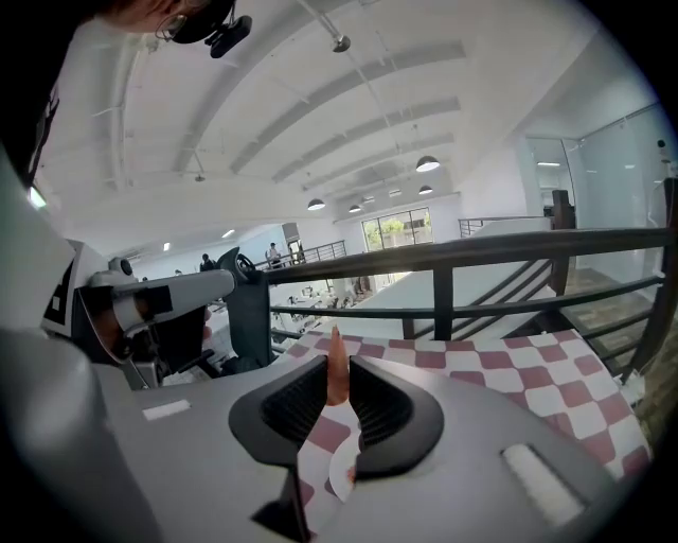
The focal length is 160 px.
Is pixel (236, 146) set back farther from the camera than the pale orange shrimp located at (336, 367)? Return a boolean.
true

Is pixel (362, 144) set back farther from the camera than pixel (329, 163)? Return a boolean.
false

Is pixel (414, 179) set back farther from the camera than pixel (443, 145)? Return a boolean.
true

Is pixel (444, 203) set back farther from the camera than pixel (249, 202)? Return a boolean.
true

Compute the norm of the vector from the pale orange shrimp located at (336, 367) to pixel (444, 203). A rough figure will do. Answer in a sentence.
The distance of the pale orange shrimp located at (336, 367) from pixel (444, 203) is about 6.5 m.

